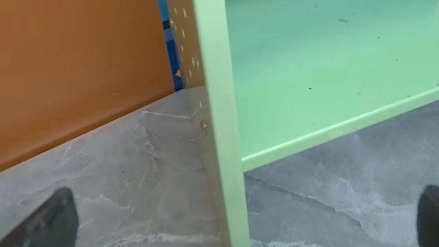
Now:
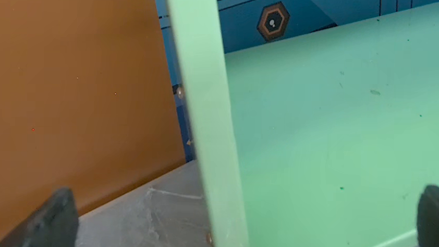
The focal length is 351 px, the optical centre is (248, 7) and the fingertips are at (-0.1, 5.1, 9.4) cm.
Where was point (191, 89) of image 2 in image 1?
[198, 7]
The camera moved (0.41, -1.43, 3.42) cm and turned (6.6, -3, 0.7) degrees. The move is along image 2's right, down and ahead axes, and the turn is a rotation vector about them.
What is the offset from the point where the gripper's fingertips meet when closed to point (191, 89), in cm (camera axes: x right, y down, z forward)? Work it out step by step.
Same point in image 1: (198, 7)
Lens distortion: small, but non-square pixels can throw off triangulation
Depth by eye ≈ 10.2 cm
Right of the camera ≈ -1.6 cm
Down from the camera ≈ 2.2 cm
Offset = (right, down, depth) − fingertips = (-1.6, 2.2, 10.2) − (-0.1, 5.1, 9.4) = (-1.5, -2.9, 0.8) cm
Between the fingers? no
